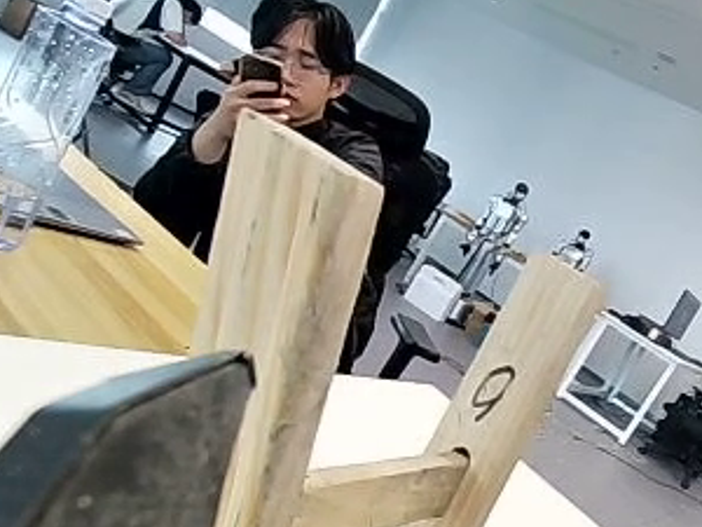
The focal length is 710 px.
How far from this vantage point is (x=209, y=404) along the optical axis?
0.087 m

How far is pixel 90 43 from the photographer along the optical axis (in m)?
0.609

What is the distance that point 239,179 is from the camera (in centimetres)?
16.5

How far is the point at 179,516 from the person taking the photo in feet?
0.259

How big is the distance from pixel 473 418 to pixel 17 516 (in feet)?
0.752

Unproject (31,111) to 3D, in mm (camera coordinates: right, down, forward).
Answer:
(-244, -117, 614)

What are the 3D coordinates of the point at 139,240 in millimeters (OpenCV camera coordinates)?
(-215, -22, 789)

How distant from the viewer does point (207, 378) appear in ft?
0.283

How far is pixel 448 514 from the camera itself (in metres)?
0.269

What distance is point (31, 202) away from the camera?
0.626 meters

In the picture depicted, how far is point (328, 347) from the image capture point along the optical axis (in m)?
0.147

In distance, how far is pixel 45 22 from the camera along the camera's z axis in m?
0.597

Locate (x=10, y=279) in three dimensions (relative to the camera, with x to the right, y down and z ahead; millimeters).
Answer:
(-248, 14, 578)
